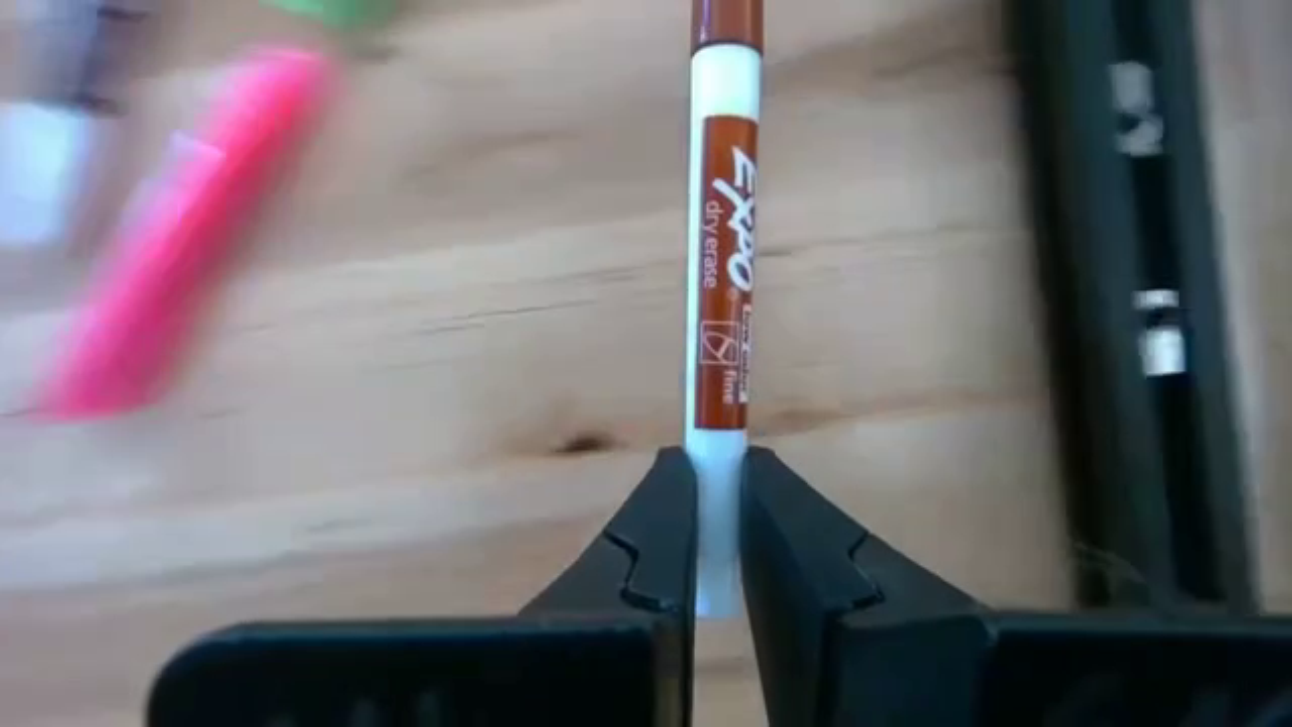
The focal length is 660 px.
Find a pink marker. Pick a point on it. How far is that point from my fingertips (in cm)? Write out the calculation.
Where the fingertips would meet: pixel (718, 477), depth ≈ 10.9 cm
Pink marker: pixel (172, 263), depth ≈ 12.9 cm
Forward = object depth − fingertip depth = 12.9 − 10.9 = 2.0 cm
Right of the fingertips ≈ -10.7 cm
Down from the fingertips ≈ -3.9 cm
Total distance = √(forward² + right² + down²) = √(2.0² + (-10.7)² + (-3.9)²) = 11.6 cm
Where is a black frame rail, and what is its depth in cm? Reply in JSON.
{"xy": [1131, 303], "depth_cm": 11.4}
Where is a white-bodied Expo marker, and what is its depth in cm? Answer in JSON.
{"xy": [721, 202], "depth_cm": 9.5}
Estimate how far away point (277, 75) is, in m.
0.127
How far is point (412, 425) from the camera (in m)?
0.133
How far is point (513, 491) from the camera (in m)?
0.133
